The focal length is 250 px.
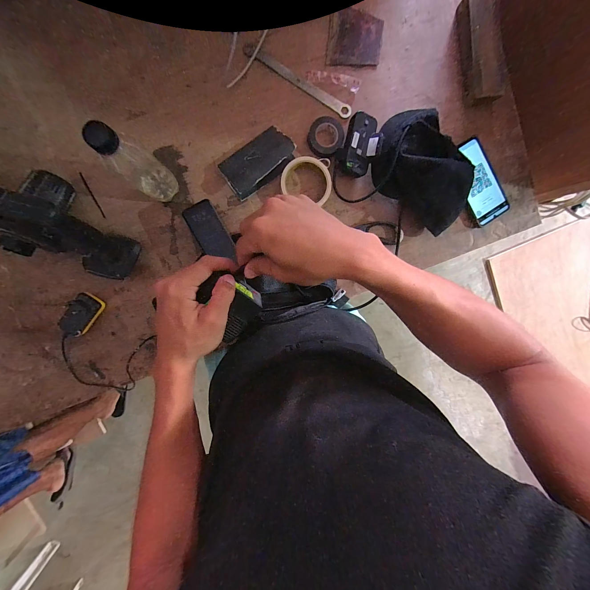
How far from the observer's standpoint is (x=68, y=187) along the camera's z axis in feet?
1.407

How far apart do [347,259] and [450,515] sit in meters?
0.183

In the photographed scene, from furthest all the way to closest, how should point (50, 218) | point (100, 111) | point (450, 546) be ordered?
point (100, 111) > point (50, 218) > point (450, 546)

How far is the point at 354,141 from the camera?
1.495ft

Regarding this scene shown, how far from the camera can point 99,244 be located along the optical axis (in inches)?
17.01

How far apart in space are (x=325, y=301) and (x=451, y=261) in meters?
1.357

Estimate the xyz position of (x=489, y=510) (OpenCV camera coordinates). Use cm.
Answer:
(11.1, 12.2, 14.4)

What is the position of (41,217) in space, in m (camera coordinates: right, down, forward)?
(-0.390, -0.118, 0.388)

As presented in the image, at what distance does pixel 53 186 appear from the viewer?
405mm

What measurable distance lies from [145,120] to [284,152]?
0.258 m

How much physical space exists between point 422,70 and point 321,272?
54.3 cm

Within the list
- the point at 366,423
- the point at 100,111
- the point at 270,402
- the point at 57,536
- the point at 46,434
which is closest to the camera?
the point at 366,423

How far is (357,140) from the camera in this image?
0.455 metres

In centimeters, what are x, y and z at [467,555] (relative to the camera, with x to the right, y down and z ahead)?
(8.7, 13.2, 12.8)

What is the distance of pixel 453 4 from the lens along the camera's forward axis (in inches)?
19.25

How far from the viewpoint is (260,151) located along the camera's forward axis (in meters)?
0.453

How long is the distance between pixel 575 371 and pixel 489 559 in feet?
7.265

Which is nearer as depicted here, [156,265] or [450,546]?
[450,546]

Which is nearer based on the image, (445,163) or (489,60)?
(445,163)

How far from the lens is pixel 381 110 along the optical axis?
19.47 inches

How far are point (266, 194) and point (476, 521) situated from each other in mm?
495

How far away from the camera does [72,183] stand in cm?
43.9
